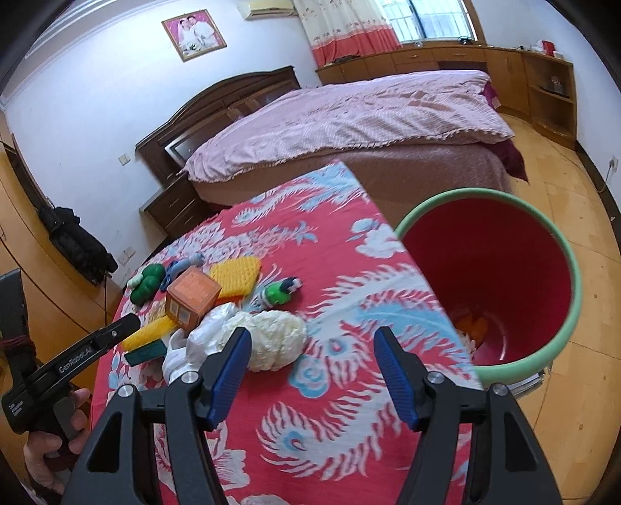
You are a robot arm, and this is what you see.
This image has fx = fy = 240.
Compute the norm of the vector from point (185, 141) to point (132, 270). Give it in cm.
Roughly 124 centimetres.

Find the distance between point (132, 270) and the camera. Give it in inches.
Point (132, 270) sits about 67 inches away.

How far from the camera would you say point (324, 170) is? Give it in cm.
About 41 centimetres.

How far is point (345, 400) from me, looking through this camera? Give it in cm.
About 15 centimetres from the camera.

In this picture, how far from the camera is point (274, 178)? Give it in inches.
Point (274, 178) sits about 39 inches away.

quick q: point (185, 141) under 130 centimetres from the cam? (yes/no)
no

